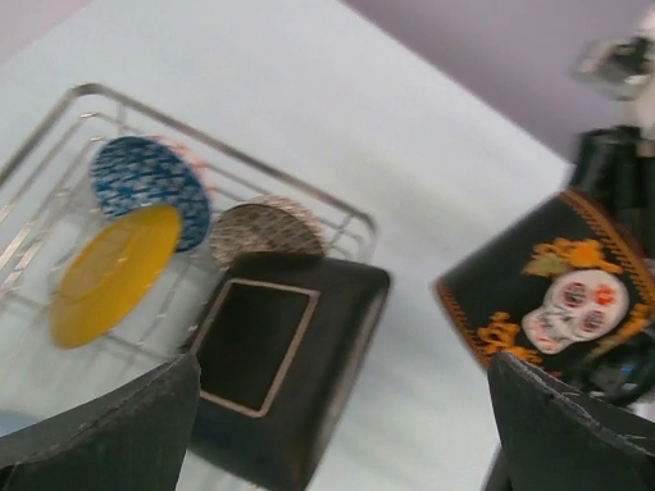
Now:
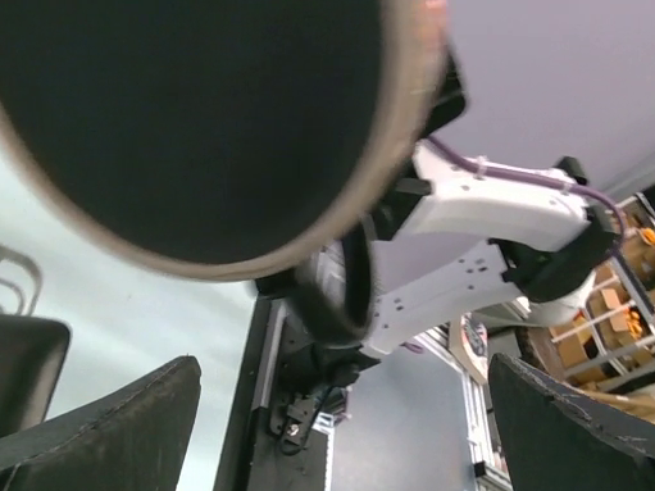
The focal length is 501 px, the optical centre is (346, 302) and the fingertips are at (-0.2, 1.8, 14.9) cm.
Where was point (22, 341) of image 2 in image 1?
[357, 284]
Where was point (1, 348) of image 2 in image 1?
[344, 288]
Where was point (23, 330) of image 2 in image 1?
[359, 275]
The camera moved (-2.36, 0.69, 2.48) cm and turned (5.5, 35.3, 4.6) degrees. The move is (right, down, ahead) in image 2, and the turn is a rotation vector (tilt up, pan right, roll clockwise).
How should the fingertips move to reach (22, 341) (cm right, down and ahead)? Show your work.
Same point in image 1: (357, 284)
Lens distortion: small, but the parallax is too slight for a reliable depth
Depth ≈ 29.4 cm
Right of the camera ≈ -19.2 cm
Down from the camera ≈ 2.4 cm
From the fingertips = (right, down, depth) − fingertips = (-19.2, 2.4, 29.4) − (-0.2, 1.8, 14.9) = (-19.0, 0.6, 14.5) cm
Between the fingers? no
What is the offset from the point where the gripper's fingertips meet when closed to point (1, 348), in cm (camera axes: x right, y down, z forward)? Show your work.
Same point in image 1: (344, 288)
Lens distortion: small, but the parallax is too slight for a reliable depth
Depth ≈ 28.8 cm
Right of the camera ≈ -20.0 cm
Down from the camera ≈ 2.7 cm
From the fingertips = (right, down, depth) − fingertips = (-20.0, 2.7, 28.8) − (-0.2, 1.8, 14.9) = (-19.8, 0.9, 13.9) cm
Between the fingers? no
